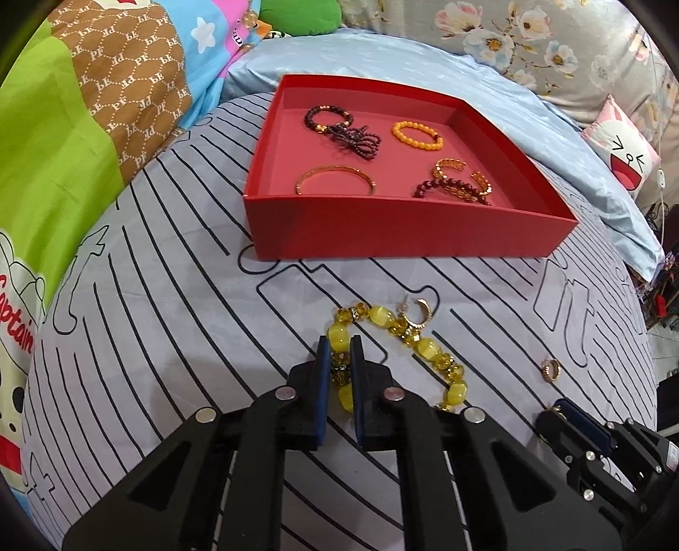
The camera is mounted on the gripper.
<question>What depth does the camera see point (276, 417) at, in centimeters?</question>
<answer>Its depth is about 6.7 centimeters.</answer>
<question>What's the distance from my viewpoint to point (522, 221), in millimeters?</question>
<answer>The camera is 136 millimeters from point (522, 221).</answer>
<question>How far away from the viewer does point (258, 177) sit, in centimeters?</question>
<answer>It's 13.8 centimeters away.</answer>
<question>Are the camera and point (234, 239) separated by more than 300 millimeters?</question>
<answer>No.</answer>
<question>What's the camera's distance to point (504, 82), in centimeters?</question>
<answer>Estimated at 64.4 centimeters.</answer>
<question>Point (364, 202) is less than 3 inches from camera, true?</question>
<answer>No.</answer>
